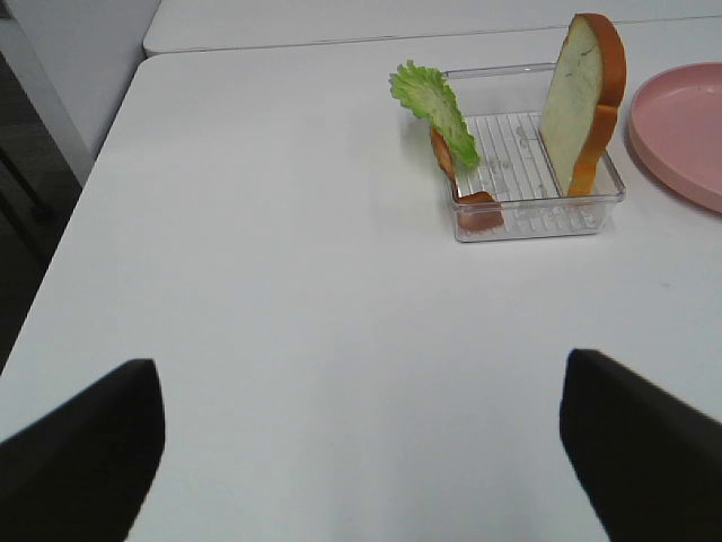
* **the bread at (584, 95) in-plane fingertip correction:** right 18 cm and up 3 cm
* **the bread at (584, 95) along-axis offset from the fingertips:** 35 cm
